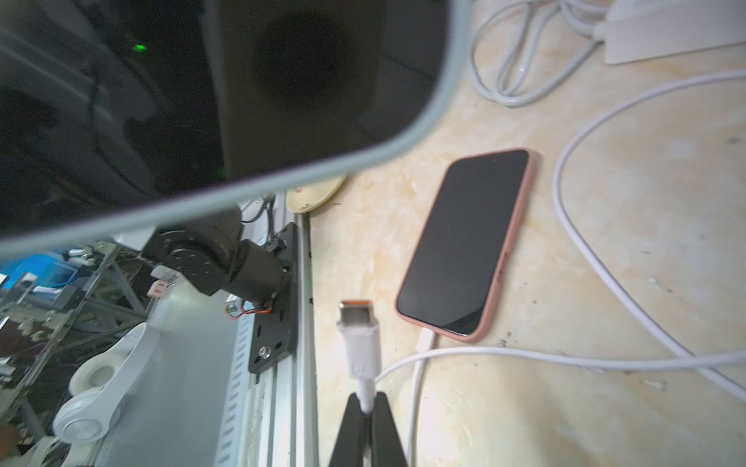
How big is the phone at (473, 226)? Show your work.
True size ≈ 14.3 cm
Edge pixels: (436, 332), (499, 152)
Apparent size = √((499 - 436)² + (332 - 152)²) = 191 px
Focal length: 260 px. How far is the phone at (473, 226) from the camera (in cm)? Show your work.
Depth = focal length · true size / apparent size = 260 · 14.3 / 191 = 19.5 cm
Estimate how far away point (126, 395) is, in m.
0.490
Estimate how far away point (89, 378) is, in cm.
51.2
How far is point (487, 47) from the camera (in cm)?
30.3
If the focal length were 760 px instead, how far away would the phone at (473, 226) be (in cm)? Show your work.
Depth = focal length · true size / apparent size = 760 · 14.3 / 191 = 56.9 cm
